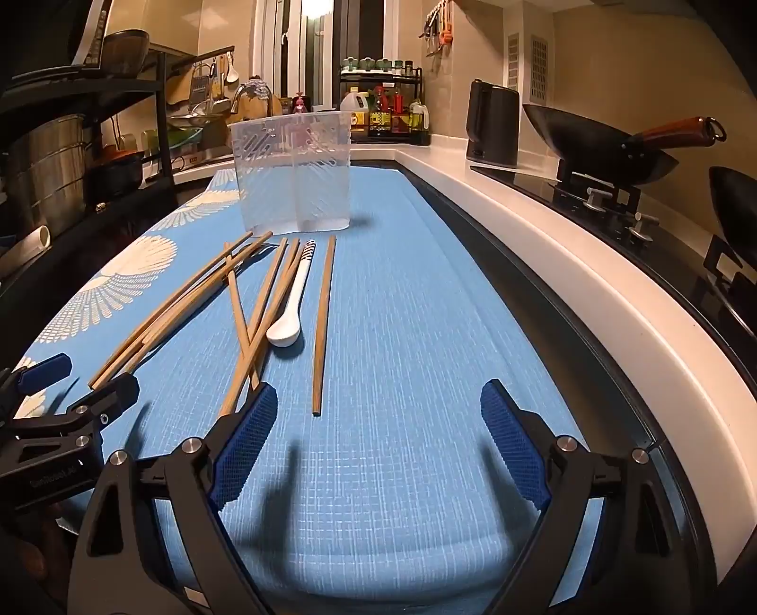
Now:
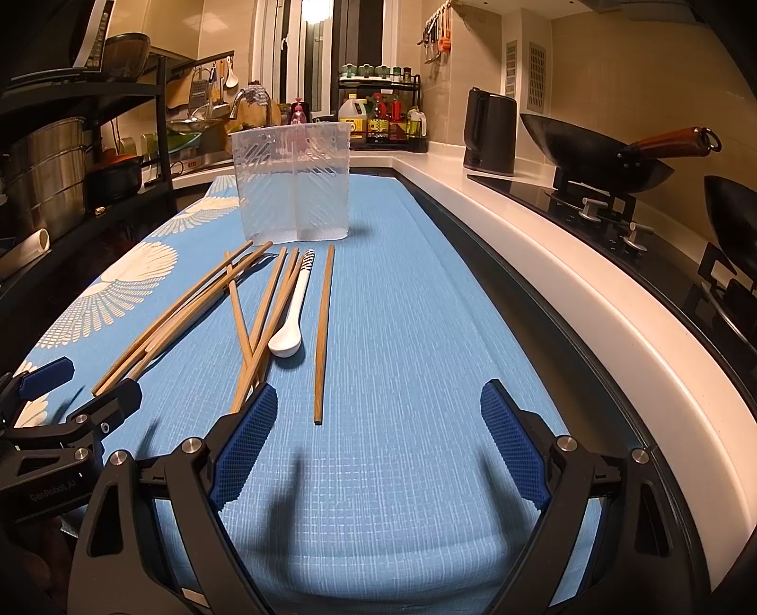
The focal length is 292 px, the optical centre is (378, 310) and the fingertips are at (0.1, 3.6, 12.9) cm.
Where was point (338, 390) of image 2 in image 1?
[338, 380]
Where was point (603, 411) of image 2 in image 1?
[609, 402]
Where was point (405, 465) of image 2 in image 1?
[407, 459]
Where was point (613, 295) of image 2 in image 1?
[621, 285]
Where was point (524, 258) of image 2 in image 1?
[529, 247]
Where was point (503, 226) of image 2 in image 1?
[508, 216]
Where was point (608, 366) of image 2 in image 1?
[615, 357]
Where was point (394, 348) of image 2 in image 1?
[395, 337]
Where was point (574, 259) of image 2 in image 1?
[580, 249]
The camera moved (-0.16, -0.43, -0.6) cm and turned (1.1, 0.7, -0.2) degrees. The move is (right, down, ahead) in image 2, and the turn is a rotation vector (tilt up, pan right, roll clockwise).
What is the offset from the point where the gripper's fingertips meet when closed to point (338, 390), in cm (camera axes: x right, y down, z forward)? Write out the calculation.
Same point in image 1: (338, 380)
Lens distortion: small
Without the rotation = (338, 380) rotated by (-1.1, -0.7, 0.2) degrees = (334, 386)
Disparity in x = 334 - 338 = -4 px, too small to triangulate
Estimated depth ≈ 17.1 cm
Right of the camera = (x - centre x) · depth / focal length = (338 - 378) · 17.1 / 292 = -2.3 cm
Down from the camera = (y - centre y) · depth / focal length = (390 - 310) · 17.1 / 292 = 4.7 cm
Offset = (right, down, depth) - fingertips = (-2.3, 4.7, 17.1) - (0.1, 3.6, 12.9) = (-2.4, 1.1, 4.2) cm
Would closing now pinch that exact spot? no
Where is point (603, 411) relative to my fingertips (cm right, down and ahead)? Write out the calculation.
Same point in image 1: (609, 402)
Lens distortion: too large to triangulate
Estimated depth ≈ 15.6 cm
Right of the camera ≈ 16.5 cm
Down from the camera ≈ 7.4 cm
Offset = (right, down, depth) - fingertips = (16.5, 7.4, 15.6) - (0.1, 3.6, 12.9) = (16.4, 3.8, 2.7) cm
Would closing now pinch that exact spot? no
